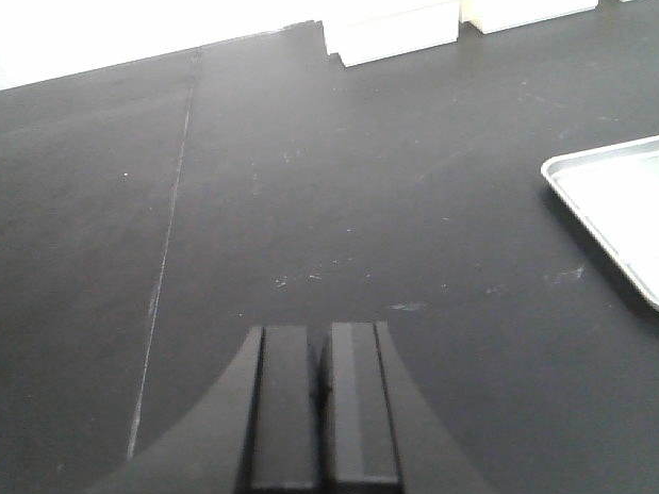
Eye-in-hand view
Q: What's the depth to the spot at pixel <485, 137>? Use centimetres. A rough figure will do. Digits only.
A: 42
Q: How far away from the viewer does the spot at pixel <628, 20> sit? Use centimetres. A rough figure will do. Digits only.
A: 54
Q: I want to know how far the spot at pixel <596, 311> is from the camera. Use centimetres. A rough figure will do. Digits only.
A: 27
